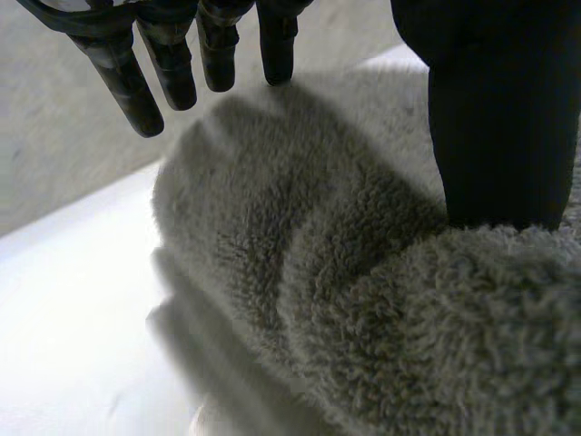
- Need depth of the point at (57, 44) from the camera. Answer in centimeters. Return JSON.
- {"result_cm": 52.2}
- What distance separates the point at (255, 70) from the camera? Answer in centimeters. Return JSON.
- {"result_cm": 67.7}
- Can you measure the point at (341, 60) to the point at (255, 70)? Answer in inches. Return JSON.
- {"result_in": 8.1}
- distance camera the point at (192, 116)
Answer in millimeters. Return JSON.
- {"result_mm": 641}
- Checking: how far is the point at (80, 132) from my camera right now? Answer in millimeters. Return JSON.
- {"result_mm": 565}
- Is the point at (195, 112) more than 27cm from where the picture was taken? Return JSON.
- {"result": true}
